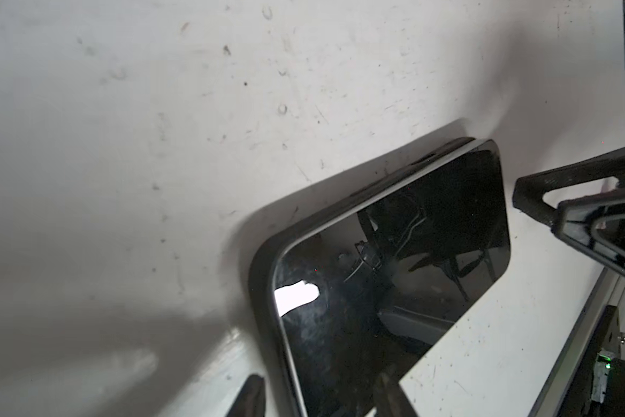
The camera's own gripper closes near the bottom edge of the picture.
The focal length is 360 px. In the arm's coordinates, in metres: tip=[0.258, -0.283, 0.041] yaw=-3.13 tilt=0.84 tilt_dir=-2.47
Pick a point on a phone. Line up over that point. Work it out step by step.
Phone: at (376, 271)
Where the gripper would land: (263, 360)
Gap right in the image ~ 0.046 m
Gap up in the image ~ 0.020 m
Image right, in the arm's axes = (cos(yaw), sin(yaw)) = (cos(-3.13), sin(-3.13)) = (-1.000, -0.012)
Image up, in the arm's axes = (-sin(yaw), cos(yaw)) = (0.012, -1.000)
Move = gap right * image right + gap up * image up = 0.046 * (-1.000, -0.012) + 0.020 * (0.012, -1.000) = (-0.046, -0.021) m
Target = tip + move = (0.258, -0.283) + (-0.046, -0.021) = (0.212, -0.304) m
Distance to move = sqrt((-0.046)**2 + (-0.021)**2) = 0.051 m
Lined up already (within 0.02 m)? 0.051 >= 0.02, so no
